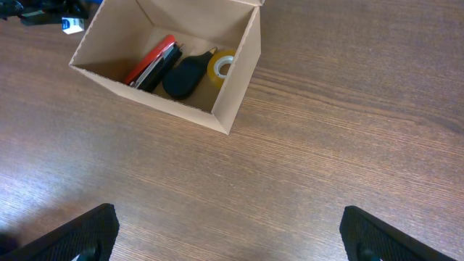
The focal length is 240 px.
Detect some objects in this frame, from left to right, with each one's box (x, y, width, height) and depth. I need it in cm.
- cardboard box: [70, 0, 194, 134]; 32.8 cm
- red stapler: [123, 35, 53, 52]; 35.5 cm
- yellow tape roll: [207, 50, 29, 38]; 34.1 cm

